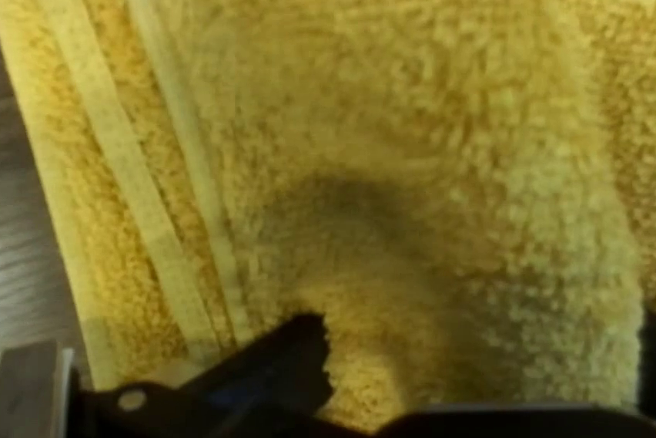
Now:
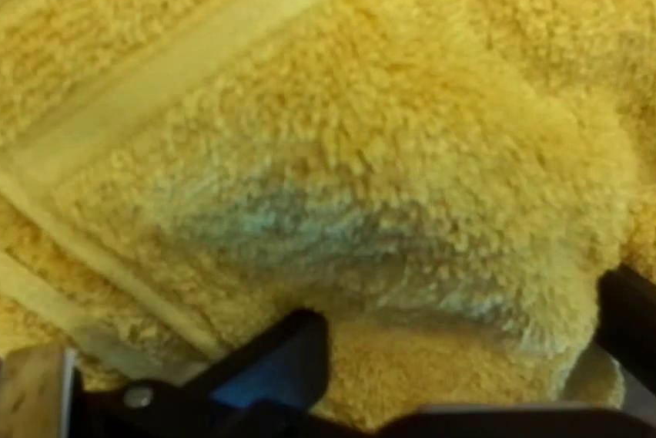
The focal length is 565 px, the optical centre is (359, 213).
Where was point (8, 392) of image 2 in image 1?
on the gripper
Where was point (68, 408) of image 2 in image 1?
on the gripper
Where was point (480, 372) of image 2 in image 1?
out of view
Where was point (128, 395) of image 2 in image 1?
on the gripper
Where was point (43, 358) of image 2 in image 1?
on the gripper
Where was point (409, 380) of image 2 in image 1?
out of view
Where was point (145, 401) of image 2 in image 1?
on the gripper
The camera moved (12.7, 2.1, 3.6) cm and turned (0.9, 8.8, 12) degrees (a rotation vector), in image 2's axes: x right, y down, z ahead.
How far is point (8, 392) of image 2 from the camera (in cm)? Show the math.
In image 1: it moves with the camera, so can't triangulate
Depth ~ 9.2 cm
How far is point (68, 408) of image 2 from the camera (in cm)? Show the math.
In image 1: it moves with the camera, so can't triangulate
Depth ~ 8.8 cm
